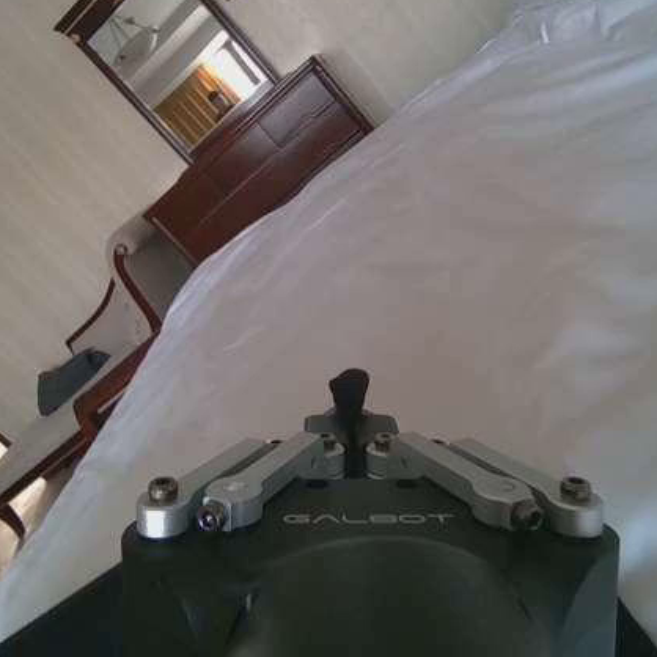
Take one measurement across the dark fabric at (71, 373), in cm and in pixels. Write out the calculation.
True size ≈ 45.1 cm
Endpoints: (38, 399), (100, 351)
Size in the image = √((100 − 38)² + (399 − 351)²) = 78 px
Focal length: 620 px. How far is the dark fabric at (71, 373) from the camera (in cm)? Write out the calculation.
Distance from the camera = focal length × true size / size in the image = 620 × 45.1 / 78 = 358.5 cm
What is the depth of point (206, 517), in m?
0.129
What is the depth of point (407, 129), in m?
1.121
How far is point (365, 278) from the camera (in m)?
0.623
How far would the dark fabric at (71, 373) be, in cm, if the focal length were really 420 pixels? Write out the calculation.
Distance from the camera = focal length × true size / size in the image = 420 × 45.1 / 78 = 242.8 cm
